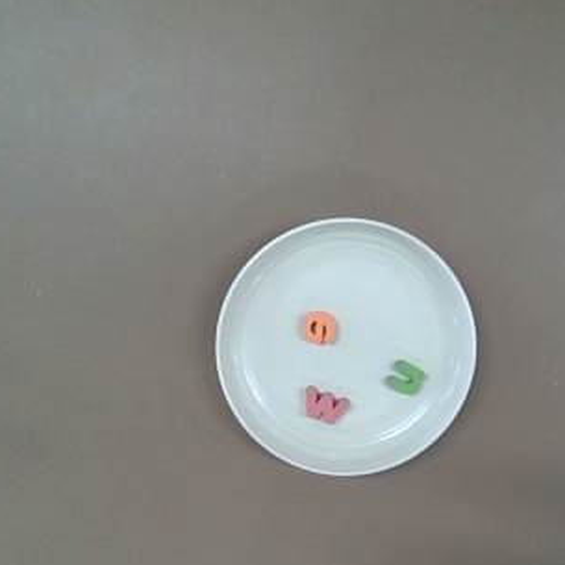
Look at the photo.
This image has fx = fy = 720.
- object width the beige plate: 19.9 centimetres.
